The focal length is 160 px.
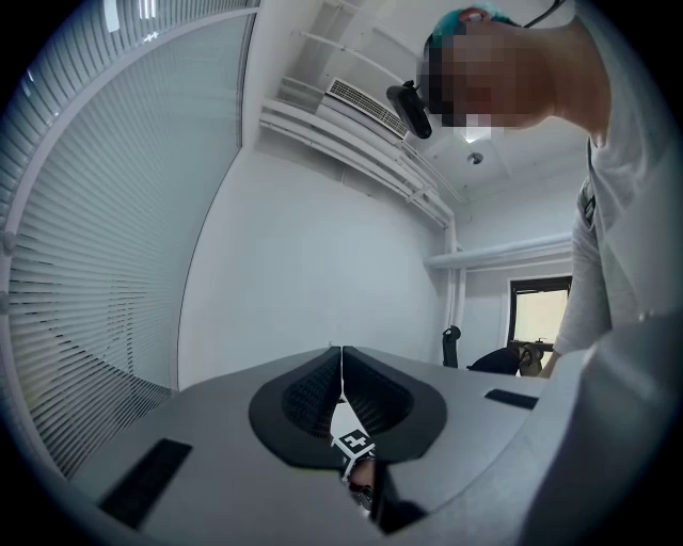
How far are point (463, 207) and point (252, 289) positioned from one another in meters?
3.246

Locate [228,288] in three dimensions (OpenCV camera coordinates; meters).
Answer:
(-0.915, 0.138, 1.181)

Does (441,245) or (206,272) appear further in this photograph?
(441,245)

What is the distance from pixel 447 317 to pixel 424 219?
5.507 ft

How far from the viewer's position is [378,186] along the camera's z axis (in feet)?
6.993

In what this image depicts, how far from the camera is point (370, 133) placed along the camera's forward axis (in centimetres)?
129.3

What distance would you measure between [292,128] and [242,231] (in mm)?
1106

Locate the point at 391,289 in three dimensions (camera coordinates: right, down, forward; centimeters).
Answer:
(65.6, 22.5, 198.7)

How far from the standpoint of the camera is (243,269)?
4.141 ft

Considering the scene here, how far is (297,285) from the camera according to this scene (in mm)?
1468

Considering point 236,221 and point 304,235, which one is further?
point 304,235

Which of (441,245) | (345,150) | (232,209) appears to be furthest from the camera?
(441,245)

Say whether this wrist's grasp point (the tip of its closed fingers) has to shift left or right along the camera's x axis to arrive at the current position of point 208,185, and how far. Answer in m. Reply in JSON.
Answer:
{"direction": "left", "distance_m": 0.889}

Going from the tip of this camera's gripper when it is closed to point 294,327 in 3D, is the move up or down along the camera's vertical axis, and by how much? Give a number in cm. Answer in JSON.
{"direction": "down", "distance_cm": 46.2}

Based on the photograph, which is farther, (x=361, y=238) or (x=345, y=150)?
(x=361, y=238)

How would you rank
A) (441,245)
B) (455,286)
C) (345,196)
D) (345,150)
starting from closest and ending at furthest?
(345,150) → (345,196) → (455,286) → (441,245)

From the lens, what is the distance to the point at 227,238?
3.992 feet

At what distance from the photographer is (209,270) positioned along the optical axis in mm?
1102

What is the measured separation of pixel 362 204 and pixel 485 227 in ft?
6.259

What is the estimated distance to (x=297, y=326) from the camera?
141.7 cm

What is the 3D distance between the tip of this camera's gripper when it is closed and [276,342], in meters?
1.450

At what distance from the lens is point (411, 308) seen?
2.127m

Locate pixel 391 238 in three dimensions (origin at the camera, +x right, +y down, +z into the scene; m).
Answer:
(0.700, -0.457, 2.103)

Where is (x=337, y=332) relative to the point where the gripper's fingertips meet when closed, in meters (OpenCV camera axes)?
(-0.026, 0.566, 1.481)

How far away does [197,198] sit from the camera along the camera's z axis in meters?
0.767

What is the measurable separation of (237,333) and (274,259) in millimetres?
715

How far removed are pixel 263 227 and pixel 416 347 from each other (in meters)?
2.491
